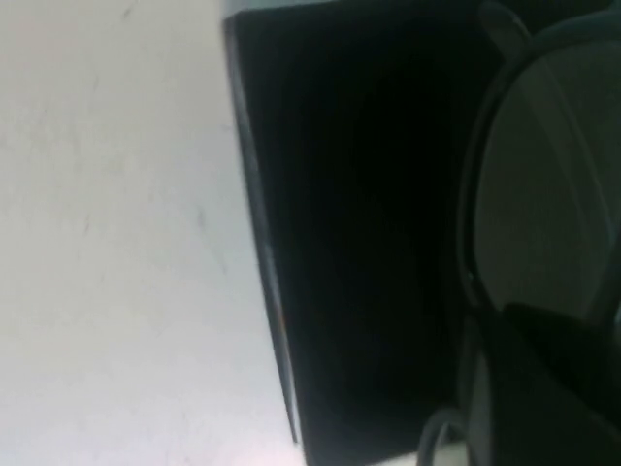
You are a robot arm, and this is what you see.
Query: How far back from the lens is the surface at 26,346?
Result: About 23.1 centimeters
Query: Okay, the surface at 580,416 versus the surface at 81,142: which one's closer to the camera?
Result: The surface at 580,416
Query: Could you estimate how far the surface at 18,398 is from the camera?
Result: About 23.4 centimeters
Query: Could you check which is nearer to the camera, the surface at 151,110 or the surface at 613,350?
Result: The surface at 613,350
